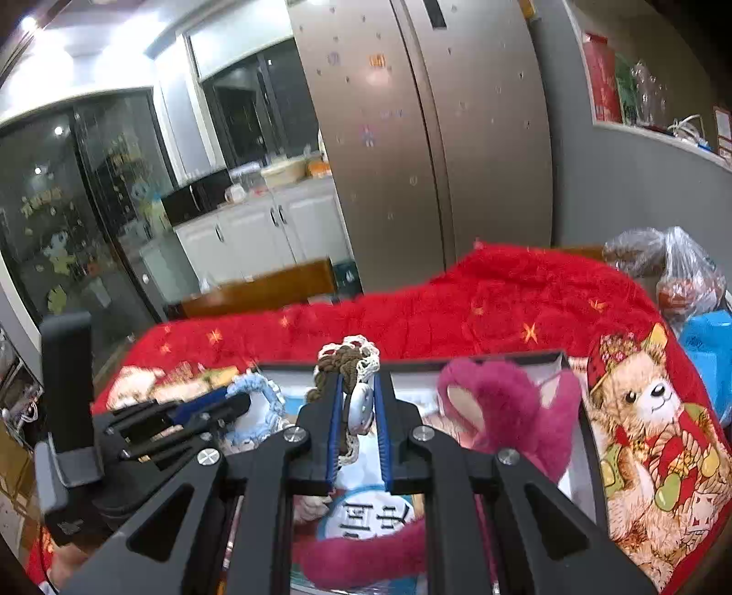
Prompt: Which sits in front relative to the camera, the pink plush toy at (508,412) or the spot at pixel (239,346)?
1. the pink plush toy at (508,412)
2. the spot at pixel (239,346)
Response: 1. the pink plush toy at (508,412)

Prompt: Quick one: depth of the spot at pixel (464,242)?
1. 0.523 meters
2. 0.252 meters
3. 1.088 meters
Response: 3. 1.088 meters

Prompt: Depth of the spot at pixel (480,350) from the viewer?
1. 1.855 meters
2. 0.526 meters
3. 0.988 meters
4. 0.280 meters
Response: 4. 0.280 meters

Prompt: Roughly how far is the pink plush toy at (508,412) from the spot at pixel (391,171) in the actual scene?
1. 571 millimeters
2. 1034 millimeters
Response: 2. 1034 millimeters

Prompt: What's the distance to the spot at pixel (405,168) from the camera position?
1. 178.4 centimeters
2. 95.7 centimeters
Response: 2. 95.7 centimeters

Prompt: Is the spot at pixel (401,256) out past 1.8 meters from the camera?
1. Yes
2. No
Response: 2. No

